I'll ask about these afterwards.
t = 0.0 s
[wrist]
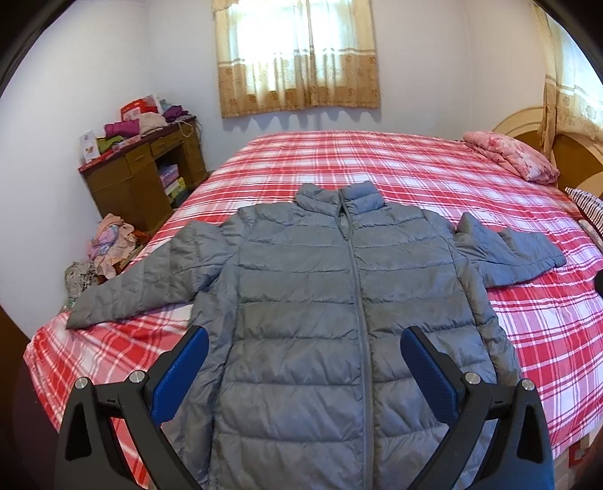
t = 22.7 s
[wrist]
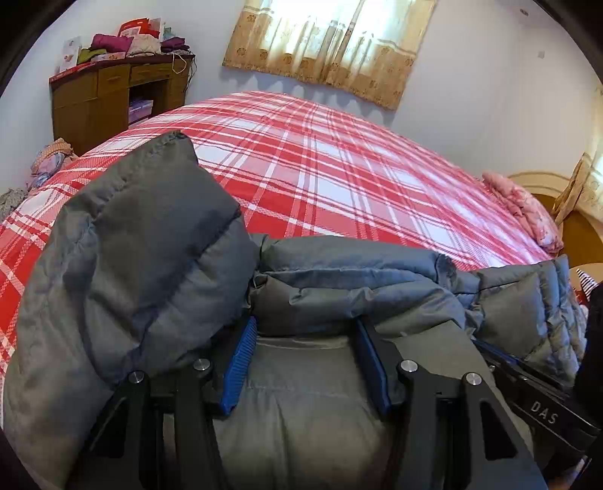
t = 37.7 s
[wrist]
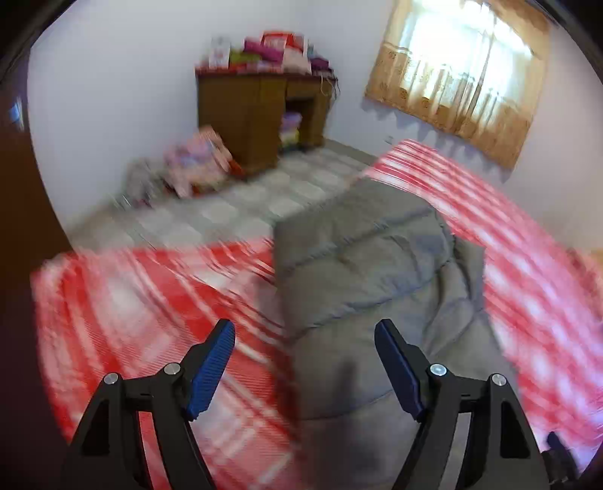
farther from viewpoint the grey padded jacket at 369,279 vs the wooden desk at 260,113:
wooden desk
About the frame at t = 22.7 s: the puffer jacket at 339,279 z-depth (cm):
11.4
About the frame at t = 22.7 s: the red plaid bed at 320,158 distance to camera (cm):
31.6
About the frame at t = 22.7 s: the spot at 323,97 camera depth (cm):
155.2
